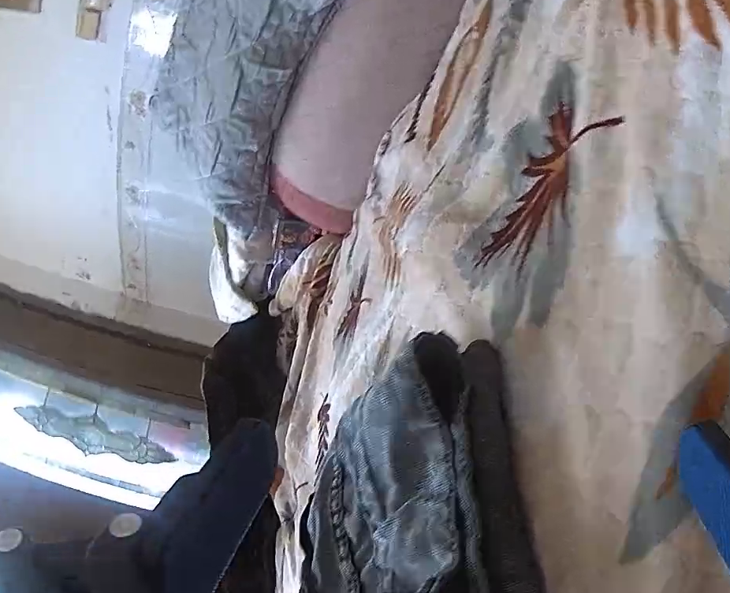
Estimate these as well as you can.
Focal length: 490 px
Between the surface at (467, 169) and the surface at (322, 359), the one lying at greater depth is the surface at (322, 359).
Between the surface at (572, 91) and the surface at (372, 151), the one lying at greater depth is the surface at (372, 151).
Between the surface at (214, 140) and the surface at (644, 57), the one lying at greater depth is the surface at (214, 140).
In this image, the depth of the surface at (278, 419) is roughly 0.808 meters.
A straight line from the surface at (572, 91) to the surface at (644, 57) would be 0.057 meters long.
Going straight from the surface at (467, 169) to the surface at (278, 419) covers 0.596 meters.
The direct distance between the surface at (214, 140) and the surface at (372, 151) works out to 0.277 meters.
